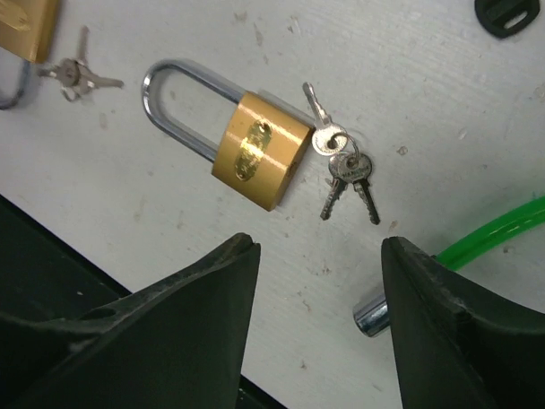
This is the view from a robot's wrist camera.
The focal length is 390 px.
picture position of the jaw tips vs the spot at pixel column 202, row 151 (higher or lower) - lower
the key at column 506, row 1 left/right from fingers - 89 mm right
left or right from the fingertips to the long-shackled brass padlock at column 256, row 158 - left
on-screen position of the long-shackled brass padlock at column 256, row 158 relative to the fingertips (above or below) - above
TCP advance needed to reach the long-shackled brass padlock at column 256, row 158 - 78 mm
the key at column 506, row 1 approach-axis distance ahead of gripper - 105 mm
